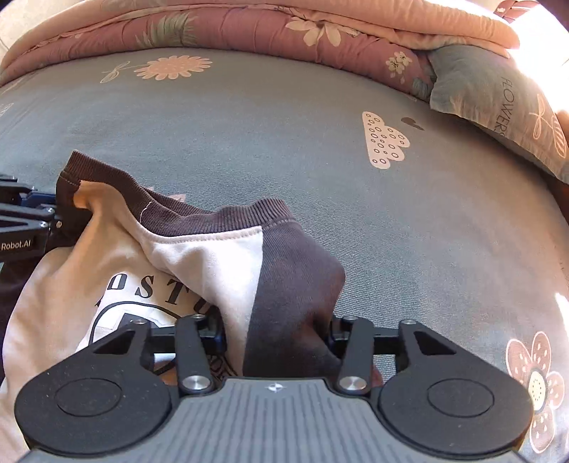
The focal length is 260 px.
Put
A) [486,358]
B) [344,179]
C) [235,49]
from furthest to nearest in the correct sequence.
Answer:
[235,49] > [344,179] > [486,358]

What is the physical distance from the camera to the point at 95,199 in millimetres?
145

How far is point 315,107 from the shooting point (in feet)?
1.100

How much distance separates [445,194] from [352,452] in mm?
314

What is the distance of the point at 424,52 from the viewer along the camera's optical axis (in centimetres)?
40.4

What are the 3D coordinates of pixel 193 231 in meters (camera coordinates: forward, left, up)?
(0.130, 0.043, 0.007)

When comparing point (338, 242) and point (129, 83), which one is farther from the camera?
point (129, 83)

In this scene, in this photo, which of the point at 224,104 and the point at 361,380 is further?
the point at 224,104

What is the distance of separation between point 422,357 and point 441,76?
0.550m

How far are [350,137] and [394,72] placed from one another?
298mm

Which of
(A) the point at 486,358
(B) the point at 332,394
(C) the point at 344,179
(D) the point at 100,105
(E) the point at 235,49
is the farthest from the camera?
(E) the point at 235,49

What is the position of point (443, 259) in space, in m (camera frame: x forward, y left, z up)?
(0.216, -0.158, -0.013)

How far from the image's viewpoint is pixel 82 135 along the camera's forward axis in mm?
262

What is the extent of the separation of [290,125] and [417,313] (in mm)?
249

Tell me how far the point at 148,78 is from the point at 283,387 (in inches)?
19.77

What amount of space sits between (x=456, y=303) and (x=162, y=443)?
238 mm

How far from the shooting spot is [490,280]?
209 millimetres

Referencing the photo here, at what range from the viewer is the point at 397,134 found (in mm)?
324

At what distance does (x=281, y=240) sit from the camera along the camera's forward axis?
0.119 m

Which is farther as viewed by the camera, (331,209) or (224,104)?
(224,104)

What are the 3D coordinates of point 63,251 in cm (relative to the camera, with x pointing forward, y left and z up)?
(15.4, 16.5, -0.4)

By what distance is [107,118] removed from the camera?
0.284 metres

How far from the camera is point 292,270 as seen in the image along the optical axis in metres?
0.109
